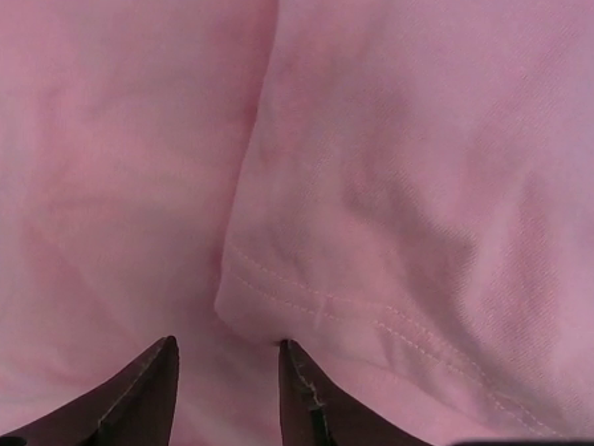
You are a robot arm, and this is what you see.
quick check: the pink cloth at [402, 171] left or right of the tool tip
The pink cloth? right.
